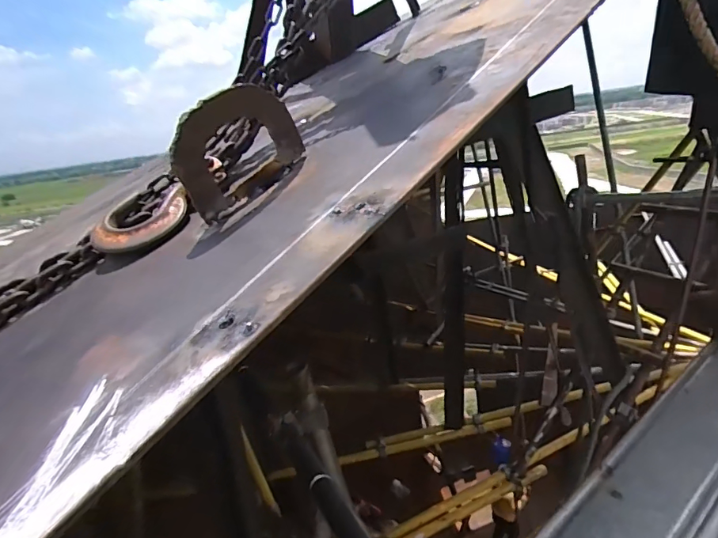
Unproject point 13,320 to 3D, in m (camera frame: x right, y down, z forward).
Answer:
(-0.357, 0.054, 0.517)

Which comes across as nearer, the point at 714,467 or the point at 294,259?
the point at 294,259

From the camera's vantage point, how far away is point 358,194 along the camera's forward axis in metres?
0.393

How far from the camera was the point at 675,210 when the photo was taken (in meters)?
2.128

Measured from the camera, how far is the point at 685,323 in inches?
54.29

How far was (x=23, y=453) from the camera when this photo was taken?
301 mm

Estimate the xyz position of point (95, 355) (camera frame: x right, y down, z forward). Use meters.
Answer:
(-0.192, 0.064, 0.358)

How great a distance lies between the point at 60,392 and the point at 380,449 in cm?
234.7

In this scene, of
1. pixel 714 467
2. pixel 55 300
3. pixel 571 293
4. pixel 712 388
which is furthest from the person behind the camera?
pixel 571 293

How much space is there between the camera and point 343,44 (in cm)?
111.5

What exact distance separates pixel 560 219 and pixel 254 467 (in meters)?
1.526

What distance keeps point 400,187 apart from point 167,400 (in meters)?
0.218

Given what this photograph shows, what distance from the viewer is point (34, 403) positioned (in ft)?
1.121

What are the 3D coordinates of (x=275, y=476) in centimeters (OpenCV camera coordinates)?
(-34.2, 86.4, 195.2)

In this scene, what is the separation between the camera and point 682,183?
2.082m

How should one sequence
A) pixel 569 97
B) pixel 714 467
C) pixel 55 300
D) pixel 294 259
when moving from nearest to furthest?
pixel 294 259, pixel 55 300, pixel 714 467, pixel 569 97

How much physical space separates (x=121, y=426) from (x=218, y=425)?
1644 mm

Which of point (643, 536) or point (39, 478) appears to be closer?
point (39, 478)

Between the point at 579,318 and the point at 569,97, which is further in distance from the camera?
the point at 579,318

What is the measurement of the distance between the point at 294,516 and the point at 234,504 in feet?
0.803

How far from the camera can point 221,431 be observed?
180.7 cm

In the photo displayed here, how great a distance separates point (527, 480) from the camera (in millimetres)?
2092

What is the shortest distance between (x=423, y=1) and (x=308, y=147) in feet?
3.149
